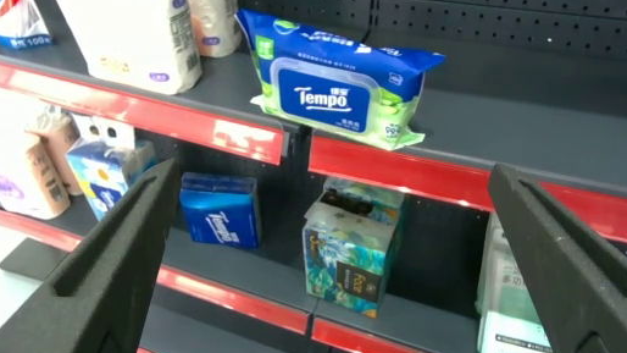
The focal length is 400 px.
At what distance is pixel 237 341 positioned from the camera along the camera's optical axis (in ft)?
2.791

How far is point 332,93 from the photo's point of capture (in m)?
0.372

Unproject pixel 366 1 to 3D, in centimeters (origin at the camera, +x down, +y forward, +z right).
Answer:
(-25.0, 58.2, 7.5)

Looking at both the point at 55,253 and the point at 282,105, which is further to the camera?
the point at 55,253

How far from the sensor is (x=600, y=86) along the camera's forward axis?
0.489 meters

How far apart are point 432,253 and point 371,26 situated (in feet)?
1.384

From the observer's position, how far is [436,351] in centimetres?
61.1

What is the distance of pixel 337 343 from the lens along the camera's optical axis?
2.072 feet

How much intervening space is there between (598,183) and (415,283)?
397 millimetres

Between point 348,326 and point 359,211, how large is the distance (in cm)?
19.3

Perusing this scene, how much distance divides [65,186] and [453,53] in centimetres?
74.0

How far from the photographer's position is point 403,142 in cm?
39.7

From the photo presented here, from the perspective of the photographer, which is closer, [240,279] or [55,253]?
[240,279]

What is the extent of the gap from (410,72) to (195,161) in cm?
64.7

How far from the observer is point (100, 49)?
17.69 inches

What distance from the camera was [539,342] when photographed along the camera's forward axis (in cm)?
58.5

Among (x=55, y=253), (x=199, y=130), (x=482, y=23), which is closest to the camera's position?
(x=199, y=130)

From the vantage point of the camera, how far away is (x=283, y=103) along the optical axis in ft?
1.308

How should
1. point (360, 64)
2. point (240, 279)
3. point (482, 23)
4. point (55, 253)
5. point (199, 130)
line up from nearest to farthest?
point (360, 64) < point (199, 130) < point (482, 23) < point (240, 279) < point (55, 253)

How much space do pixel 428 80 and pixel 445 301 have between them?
0.389m

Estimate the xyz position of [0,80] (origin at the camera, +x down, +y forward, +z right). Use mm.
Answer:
(-131, 536, -426)

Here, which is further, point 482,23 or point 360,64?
point 482,23

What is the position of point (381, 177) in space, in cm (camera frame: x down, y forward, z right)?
(0.2, 40.4, 6.8)
